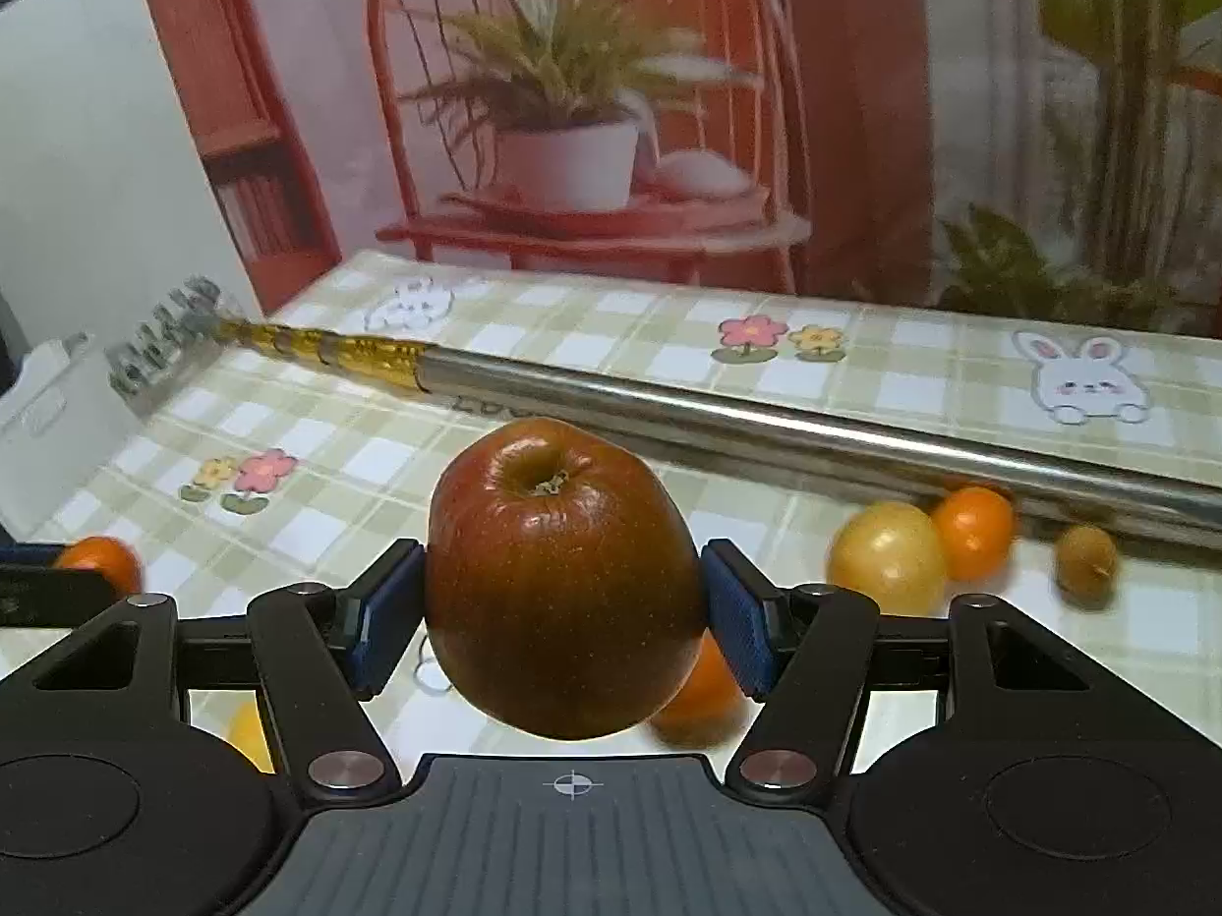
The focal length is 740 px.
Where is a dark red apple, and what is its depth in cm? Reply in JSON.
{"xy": [564, 576], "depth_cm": 11.4}
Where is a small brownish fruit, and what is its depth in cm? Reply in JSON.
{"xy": [1086, 561], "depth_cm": 21.7}
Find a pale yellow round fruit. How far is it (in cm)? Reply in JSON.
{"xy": [887, 558], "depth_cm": 22.8}
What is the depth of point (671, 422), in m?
0.343
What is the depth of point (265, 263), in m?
0.891
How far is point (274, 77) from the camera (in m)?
0.710
